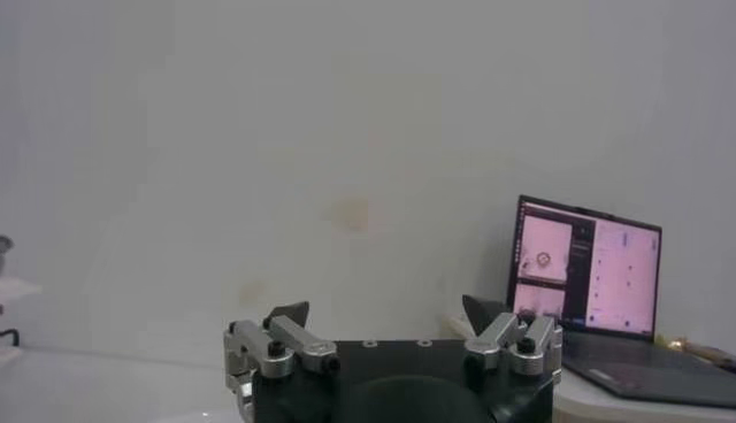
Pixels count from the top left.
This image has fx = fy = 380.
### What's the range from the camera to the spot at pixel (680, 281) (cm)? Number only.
90.2

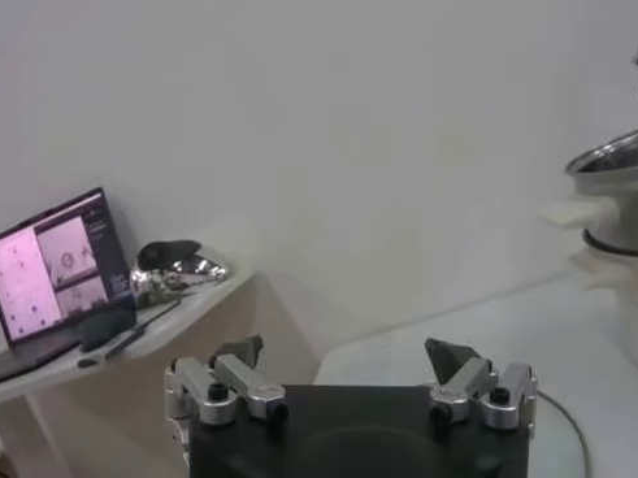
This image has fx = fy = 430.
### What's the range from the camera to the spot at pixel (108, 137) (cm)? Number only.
86.7

